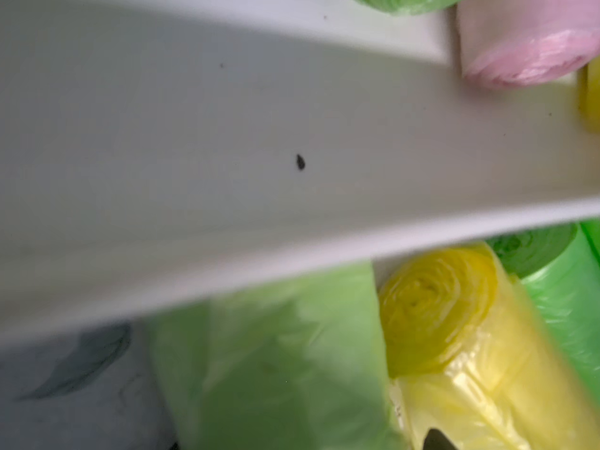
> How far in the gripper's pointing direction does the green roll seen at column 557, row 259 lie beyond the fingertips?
The green roll seen at column 557, row 259: 3.6 centimetres.
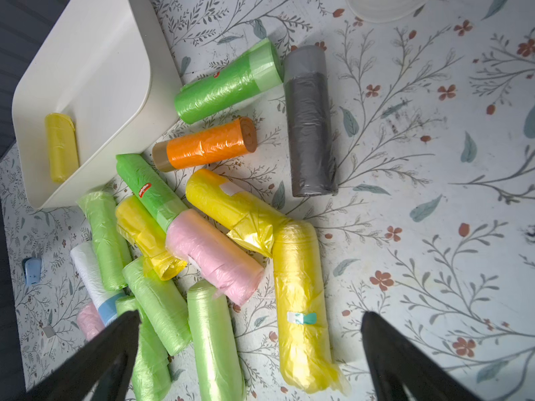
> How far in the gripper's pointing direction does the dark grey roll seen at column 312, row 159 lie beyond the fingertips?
The dark grey roll seen at column 312, row 159: 15.7 centimetres.
